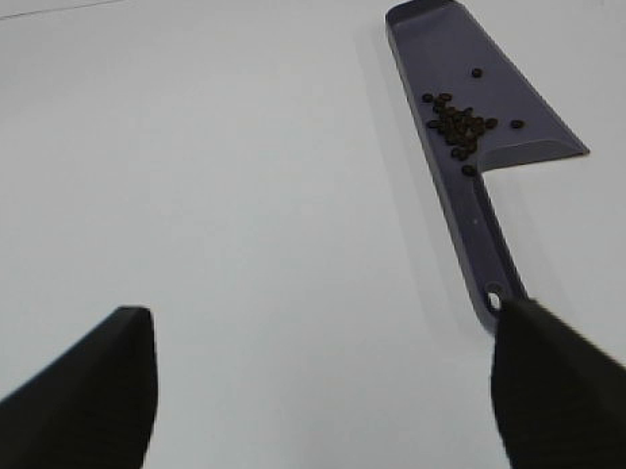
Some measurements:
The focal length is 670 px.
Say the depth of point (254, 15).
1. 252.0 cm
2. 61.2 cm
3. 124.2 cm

2.

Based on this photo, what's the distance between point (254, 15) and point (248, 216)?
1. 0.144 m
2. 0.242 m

2.

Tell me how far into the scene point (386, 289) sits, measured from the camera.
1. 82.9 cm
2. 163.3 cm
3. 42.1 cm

3.

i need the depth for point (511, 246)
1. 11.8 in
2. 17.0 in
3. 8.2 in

2.

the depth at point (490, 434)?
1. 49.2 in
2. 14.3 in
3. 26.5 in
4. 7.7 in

2.

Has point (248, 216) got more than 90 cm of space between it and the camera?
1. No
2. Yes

1.

